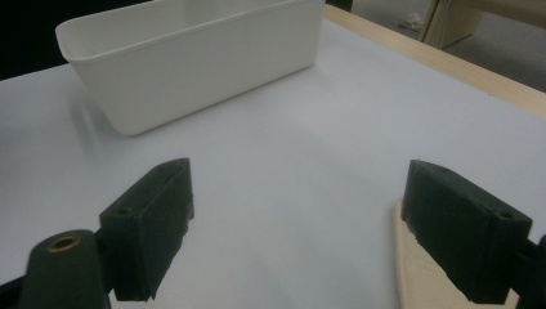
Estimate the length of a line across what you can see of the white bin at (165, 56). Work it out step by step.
Real size ≈ 25.6 cm
Edge pixels: (84, 81), (320, 27)
Size in pixels = √((320 - 84)² + (81 - 27)²) = 242 px
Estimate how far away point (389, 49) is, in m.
0.408
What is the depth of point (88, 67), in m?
0.229
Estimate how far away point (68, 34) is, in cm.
29.2
